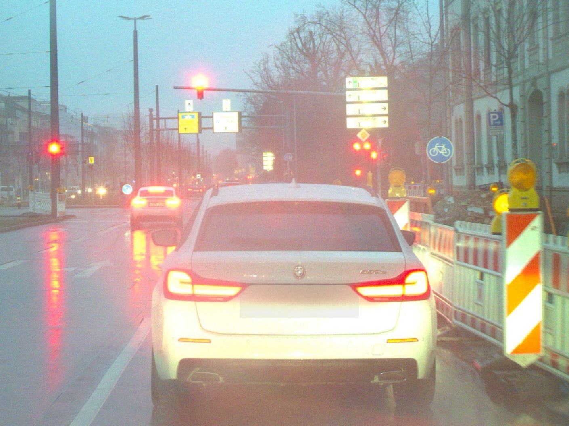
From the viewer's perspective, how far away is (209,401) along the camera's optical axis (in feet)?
25.3

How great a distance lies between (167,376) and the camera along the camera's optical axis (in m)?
7.81

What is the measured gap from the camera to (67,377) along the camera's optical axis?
7.74 m

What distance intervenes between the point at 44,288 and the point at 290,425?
156 cm

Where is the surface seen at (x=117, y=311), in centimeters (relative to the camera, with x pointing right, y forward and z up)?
(-94, 773, -55)

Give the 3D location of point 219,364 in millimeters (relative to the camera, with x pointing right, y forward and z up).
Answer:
(-363, 7731, -846)

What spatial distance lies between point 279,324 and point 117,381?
0.98 meters

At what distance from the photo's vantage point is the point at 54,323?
25.2ft

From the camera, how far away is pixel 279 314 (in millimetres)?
7753

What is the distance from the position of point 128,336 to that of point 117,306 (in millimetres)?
195

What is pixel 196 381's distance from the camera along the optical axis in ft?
25.3

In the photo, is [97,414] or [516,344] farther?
[516,344]

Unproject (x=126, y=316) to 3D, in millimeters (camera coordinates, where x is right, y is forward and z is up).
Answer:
(-882, 7723, -576)

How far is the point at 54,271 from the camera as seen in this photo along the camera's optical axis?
766 centimetres

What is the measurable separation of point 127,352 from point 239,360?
2.04ft

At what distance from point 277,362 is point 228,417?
1.34 ft

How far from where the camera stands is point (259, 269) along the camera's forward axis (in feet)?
25.6

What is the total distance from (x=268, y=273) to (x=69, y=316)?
1173 millimetres

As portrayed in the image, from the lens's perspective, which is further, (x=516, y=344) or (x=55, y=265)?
(x=516, y=344)

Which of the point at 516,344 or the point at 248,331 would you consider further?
the point at 516,344

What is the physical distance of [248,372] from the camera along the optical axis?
774 centimetres
